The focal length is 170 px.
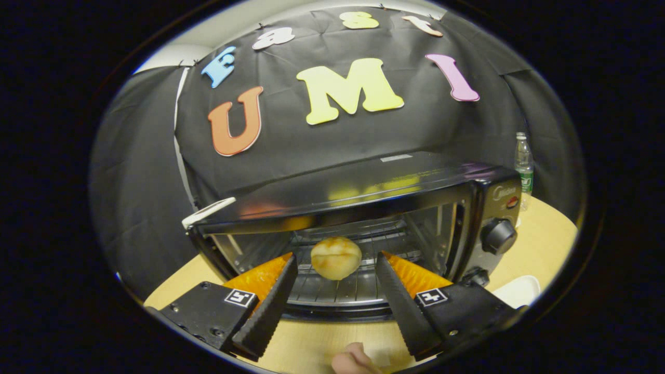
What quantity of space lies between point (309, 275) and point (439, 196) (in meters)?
0.24

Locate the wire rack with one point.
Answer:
(343,285)

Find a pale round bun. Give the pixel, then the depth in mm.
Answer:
(335, 257), 202 mm

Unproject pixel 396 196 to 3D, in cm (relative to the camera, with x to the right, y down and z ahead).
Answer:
(4.2, 0.4, 10.3)

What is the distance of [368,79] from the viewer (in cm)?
46.6

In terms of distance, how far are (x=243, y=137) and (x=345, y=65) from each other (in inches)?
20.39

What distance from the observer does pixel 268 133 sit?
54.4cm

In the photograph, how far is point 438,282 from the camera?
7.6cm

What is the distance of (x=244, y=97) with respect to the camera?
0.52 m

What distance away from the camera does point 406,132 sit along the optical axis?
48.6cm

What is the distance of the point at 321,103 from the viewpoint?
20.12 inches

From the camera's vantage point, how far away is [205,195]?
0.63m

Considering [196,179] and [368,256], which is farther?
[196,179]

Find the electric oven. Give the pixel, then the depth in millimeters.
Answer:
[364,208], 106 millimeters

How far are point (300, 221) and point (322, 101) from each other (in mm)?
548

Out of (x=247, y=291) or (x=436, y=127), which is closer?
(x=247, y=291)

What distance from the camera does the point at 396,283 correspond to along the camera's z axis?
88mm

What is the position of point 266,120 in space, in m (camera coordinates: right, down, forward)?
(-0.247, -0.294, 0.535)

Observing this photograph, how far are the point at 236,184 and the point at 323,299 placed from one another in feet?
1.97

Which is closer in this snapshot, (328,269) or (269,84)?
(328,269)
